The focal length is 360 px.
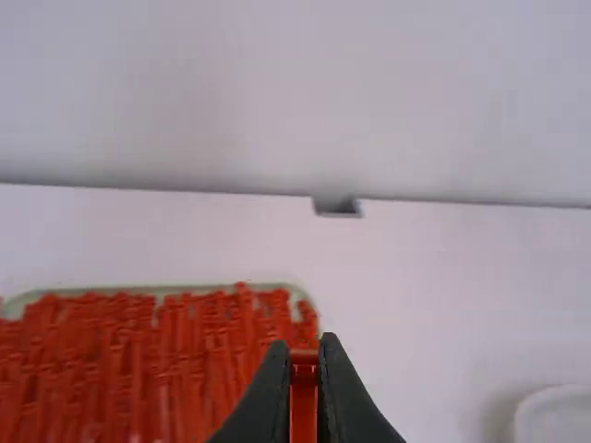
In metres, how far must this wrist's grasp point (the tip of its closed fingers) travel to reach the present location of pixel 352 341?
0.278

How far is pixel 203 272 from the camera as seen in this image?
35.1 cm

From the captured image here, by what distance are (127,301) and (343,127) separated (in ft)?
0.904

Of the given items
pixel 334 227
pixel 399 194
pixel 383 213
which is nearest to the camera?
pixel 334 227

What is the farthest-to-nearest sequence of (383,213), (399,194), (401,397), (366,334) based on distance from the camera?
1. (399,194)
2. (383,213)
3. (366,334)
4. (401,397)

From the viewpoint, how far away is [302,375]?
0.086 m

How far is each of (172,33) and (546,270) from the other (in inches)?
21.60

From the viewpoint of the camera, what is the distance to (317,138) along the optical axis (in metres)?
0.403

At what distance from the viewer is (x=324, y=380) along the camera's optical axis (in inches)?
2.79

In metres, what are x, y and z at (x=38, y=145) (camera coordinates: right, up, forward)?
(-0.252, 0.076, 0.339)

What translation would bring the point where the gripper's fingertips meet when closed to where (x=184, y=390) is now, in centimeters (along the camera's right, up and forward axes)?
(-9.2, -9.2, 17.8)

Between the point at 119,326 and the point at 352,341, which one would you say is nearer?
the point at 119,326

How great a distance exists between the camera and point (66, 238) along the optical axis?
0.329 metres

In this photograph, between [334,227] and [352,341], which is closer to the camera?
[352,341]

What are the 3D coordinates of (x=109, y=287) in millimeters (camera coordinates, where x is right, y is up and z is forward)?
(-165, -53, 304)

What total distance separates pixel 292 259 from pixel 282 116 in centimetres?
15.1

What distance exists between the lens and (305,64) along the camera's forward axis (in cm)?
32.7

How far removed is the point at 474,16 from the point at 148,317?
388 mm

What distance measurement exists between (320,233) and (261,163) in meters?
0.107

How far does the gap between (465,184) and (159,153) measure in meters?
0.422

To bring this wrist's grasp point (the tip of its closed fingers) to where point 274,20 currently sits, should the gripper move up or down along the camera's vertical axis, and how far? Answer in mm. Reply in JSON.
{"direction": "up", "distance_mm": 201}

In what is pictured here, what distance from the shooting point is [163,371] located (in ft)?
0.906

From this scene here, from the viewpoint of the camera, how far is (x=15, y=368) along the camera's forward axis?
250 mm

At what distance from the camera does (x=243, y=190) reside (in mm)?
445

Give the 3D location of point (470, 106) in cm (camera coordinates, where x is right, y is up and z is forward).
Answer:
(19.0, 13.5, 40.8)

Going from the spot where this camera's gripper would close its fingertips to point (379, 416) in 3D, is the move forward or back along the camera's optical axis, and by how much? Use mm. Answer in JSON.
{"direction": "back", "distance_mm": 37}

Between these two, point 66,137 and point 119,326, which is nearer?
point 119,326
